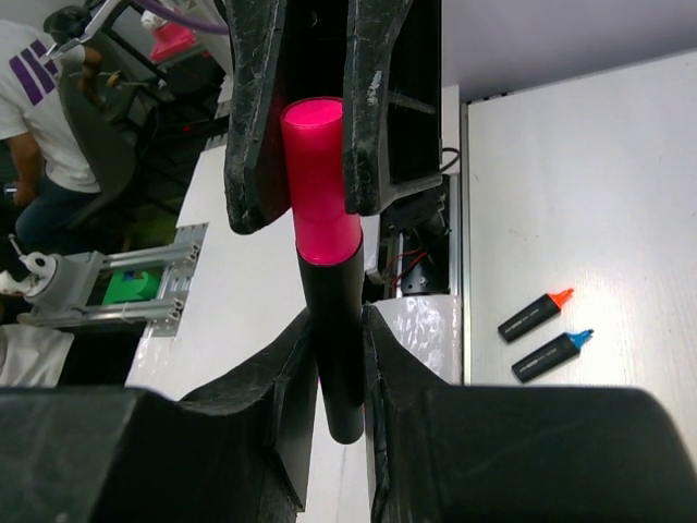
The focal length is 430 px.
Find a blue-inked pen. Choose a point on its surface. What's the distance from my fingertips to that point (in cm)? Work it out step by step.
Where the fingertips would meet: at (341, 313), depth ≈ 14.9 cm
Blue-inked pen: at (564, 345), depth ≈ 48.2 cm
Ahead = object depth - fingertip depth = 48.2 - 14.9 = 33.3 cm
Right of the fingertips ≈ 24.0 cm
Down from the fingertips ≈ 8.0 cm
Total distance = sqrt(ahead^2 + right^2 + down^2) = sqrt(33.3^2 + 24.0^2 + 8.0^2) = 41.8 cm
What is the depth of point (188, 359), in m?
0.72
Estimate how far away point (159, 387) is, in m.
0.72
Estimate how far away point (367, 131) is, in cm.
8.0
